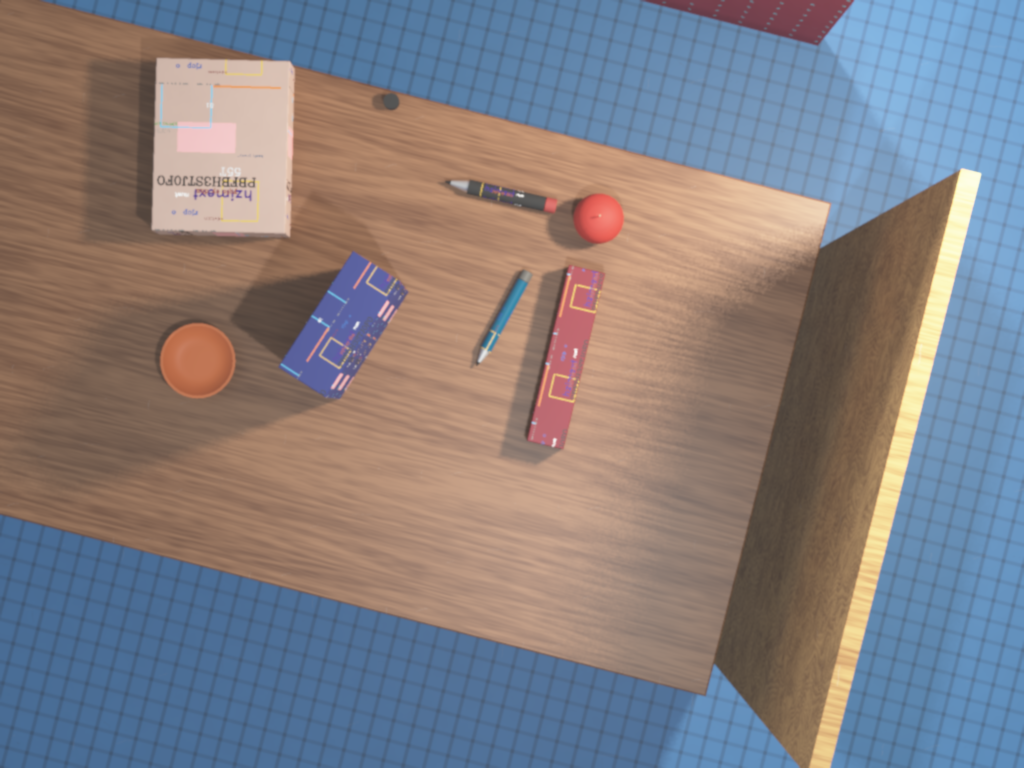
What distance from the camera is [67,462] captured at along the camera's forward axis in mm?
2580

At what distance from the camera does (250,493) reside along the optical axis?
2.579 metres

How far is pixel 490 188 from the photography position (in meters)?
2.568

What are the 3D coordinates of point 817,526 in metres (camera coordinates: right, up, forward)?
(0.356, -0.166, 2.510)

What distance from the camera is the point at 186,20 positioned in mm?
3365

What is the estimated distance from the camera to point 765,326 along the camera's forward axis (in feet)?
8.471

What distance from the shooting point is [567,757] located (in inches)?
131.70

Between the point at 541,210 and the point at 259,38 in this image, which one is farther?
the point at 259,38

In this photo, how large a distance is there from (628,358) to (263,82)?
54.2 centimetres

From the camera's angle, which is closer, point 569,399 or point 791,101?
point 569,399

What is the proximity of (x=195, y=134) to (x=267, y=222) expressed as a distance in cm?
13.4

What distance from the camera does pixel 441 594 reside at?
8.454 ft

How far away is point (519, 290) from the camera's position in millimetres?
2569

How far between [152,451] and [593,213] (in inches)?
23.57

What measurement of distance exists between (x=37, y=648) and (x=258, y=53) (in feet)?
3.243

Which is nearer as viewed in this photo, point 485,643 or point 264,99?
point 264,99

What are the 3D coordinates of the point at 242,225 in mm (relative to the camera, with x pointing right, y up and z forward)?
(-316, 186, 2526)
